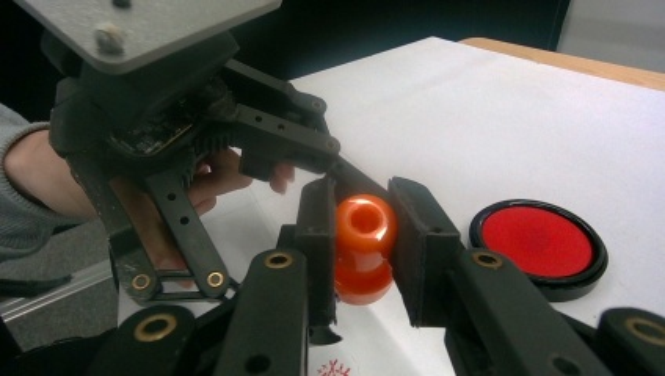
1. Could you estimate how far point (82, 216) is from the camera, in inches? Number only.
6.6
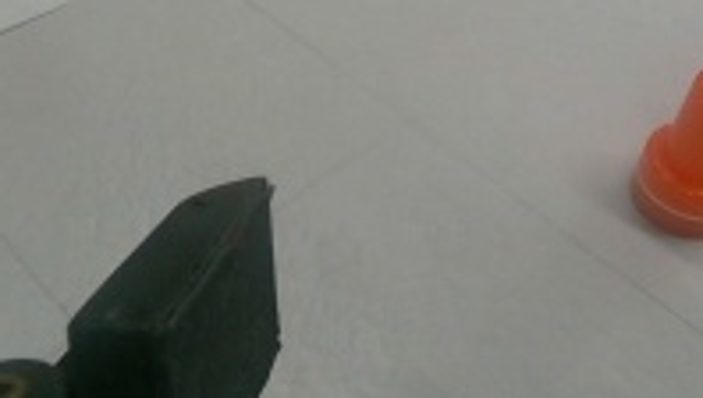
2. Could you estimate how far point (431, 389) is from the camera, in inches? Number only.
6.0
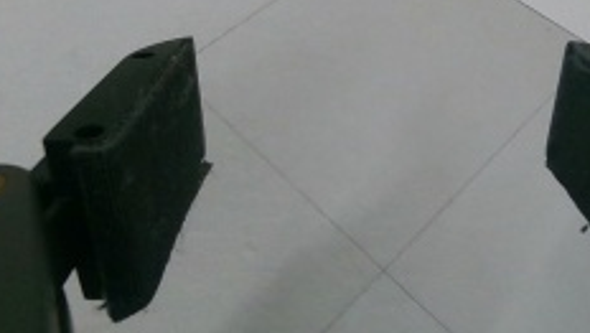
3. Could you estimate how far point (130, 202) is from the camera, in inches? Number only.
3.2
